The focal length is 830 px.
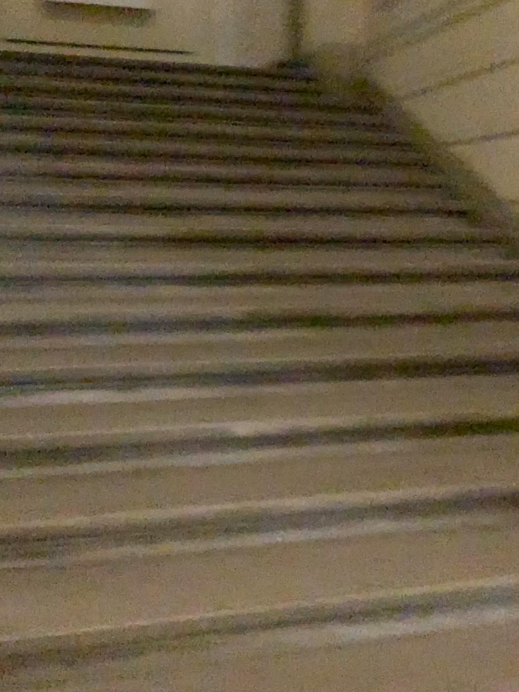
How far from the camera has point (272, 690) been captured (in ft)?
6.24

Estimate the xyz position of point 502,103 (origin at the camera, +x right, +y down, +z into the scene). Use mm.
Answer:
(1243, -1242, 4151)

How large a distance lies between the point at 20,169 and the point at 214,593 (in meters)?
2.76

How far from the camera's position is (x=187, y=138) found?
15.0ft

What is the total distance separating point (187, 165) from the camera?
429 cm

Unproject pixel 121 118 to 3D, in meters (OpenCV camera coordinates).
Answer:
(-0.79, -1.30, 4.73)

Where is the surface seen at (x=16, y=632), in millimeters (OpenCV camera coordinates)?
(-541, 637, 1931)

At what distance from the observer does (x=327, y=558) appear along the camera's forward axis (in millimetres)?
2206

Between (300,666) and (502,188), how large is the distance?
2.92 meters

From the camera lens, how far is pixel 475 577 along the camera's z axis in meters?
2.22

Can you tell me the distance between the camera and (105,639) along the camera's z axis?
6.44 feet

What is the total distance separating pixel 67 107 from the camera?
4824mm

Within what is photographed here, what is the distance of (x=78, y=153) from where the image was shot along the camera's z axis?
14.2 ft

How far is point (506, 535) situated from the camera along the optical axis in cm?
239
